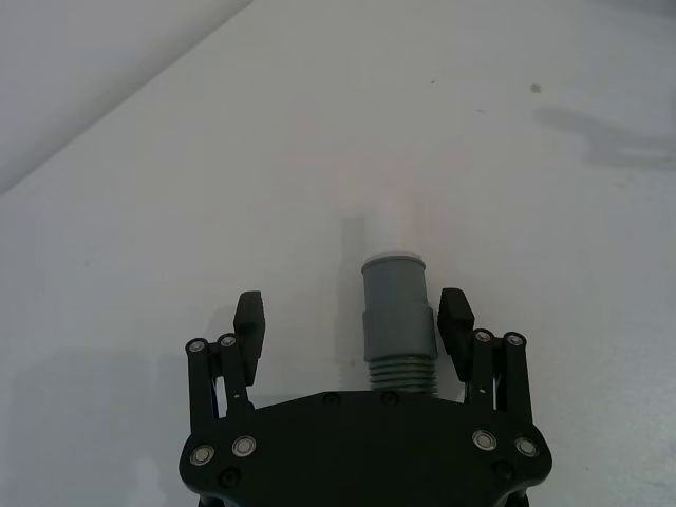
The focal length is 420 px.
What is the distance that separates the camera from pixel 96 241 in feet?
0.72

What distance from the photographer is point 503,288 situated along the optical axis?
181mm

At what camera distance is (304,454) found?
9.1 cm

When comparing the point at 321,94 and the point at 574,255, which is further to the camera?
the point at 321,94

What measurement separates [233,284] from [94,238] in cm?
8.2

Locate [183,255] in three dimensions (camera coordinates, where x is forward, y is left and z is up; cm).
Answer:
(21.8, 8.1, 0.0)

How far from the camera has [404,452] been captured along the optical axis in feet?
0.30

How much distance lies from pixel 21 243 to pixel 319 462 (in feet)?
0.72

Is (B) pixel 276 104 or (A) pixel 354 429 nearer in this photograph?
(A) pixel 354 429

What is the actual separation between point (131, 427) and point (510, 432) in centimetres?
16.7

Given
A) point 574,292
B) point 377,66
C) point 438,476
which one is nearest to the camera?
point 438,476

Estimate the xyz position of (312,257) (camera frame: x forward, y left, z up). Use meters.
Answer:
(0.208, 0.012, -0.001)

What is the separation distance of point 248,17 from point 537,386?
0.932 ft

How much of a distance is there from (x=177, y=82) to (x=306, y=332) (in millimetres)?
187

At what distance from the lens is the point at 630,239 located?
0.592 feet

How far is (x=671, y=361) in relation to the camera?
16.3 centimetres

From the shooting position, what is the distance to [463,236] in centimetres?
19.4

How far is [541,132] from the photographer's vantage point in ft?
0.68

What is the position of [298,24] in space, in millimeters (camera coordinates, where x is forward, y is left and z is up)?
(277, 26, 155)

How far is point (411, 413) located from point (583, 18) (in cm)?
24.9

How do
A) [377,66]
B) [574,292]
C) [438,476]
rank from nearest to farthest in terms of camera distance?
[438,476], [574,292], [377,66]

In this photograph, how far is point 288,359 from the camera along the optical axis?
186mm
